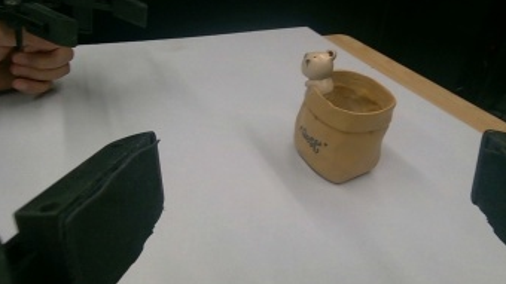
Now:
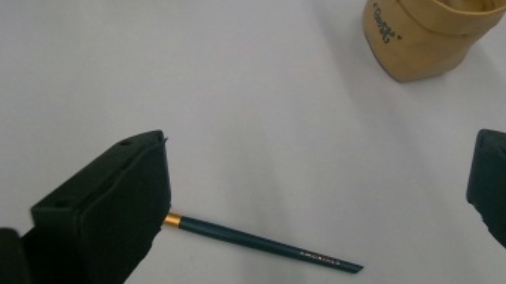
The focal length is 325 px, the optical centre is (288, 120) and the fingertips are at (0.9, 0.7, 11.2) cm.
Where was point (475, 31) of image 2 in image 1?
[378, 128]
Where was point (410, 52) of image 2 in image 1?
[336, 154]
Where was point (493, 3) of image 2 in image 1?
[383, 110]
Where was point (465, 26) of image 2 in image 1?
[368, 123]
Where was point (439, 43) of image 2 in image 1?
[356, 141]
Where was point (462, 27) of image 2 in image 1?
[366, 125]
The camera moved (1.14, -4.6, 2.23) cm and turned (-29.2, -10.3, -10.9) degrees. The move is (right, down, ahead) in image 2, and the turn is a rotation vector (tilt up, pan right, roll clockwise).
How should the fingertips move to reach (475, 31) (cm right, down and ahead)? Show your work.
Match in image 1: (378, 128)
Lens distortion: small
With the camera's turn undone = (378, 128) rotated by (29.2, 10.3, 10.9) degrees = (475, -29)
Disparity in y = -29 - 31 = -60 px
Pixels from centre = -29 - 120 = -149 px
Depth = (focal length × move down - pixels from centre × move ahead) / disparity = (325 × (-4.6) - (-149) × 2.23) / (-60) = (-1495 - (-332.27)) / (-60) = -1162.73 / (-60) = 19.4 cm
Right of the camera = (x - centre x) × depth / focal length = (475 - 288) × 19.4 / 325 = 11.2 cm
Down from the camera = (y - centre y) × depth / focal length = (31 - 120) × 19.4 / 325 = -5.3 cm
From the fingertips = (right, down, depth) - fingertips = (11.2, -5.3, 19.4) - (0.9, 0.7, 11.2) = (10.3, -6.0, 8.2) cm
Between the fingers? no
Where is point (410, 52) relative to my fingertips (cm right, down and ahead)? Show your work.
Match in image 1: (336, 154)
Lens distortion: small
With the camera's turn undone = (336, 154) rotated by (29.2, 10.3, 10.9) degrees = (414, -5)
Disparity in y = -5 - 52 = -57 px
Pixels from centre = -5 - 120 = -125 px
Depth = (focal length × move down - pixels from centre × move ahead) / disparity = (325 × (-4.6) - (-125) × 2.23) / (-57) = (-1495 - (-278.75)) / (-57) = -1216.25 / (-57) = 21.3 cm
Right of the camera = (x - centre x) × depth / focal length = (410 - 288) × 21.3 / 325 = 8.0 cm
Down from the camera = (y - centre y) × depth / focal length = (52 - 120) × 21.3 / 325 = -4.5 cm
From the fingertips = (right, down, depth) - fingertips = (8.0, -4.5, 21.3) - (0.9, 0.7, 11.2) = (7.1, -5.2, 10.1) cm
Between the fingers? no
